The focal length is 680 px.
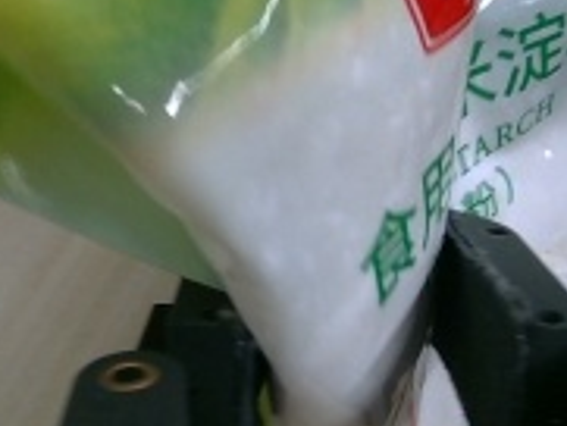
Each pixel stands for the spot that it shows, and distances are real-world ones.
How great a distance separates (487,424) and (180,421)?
3.7 cm

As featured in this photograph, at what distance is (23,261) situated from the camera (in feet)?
0.571

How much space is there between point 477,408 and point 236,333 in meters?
0.031

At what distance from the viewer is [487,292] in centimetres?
8.0

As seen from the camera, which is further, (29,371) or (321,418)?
(29,371)

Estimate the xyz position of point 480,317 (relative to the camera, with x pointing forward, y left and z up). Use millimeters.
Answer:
(81, -24, -13)

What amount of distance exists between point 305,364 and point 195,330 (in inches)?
0.55

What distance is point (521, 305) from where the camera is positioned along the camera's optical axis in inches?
2.92

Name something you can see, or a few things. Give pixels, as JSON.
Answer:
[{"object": "bag", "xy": [364, 258]}]

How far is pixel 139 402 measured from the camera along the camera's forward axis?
64 millimetres

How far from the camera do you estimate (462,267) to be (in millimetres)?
87

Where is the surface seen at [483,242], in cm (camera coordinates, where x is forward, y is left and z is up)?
(8.9, -2.6, -0.4)

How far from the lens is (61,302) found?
0.171 metres

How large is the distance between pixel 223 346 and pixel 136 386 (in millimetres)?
12

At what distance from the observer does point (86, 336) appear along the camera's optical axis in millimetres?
168

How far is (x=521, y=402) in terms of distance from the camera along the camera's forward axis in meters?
0.072
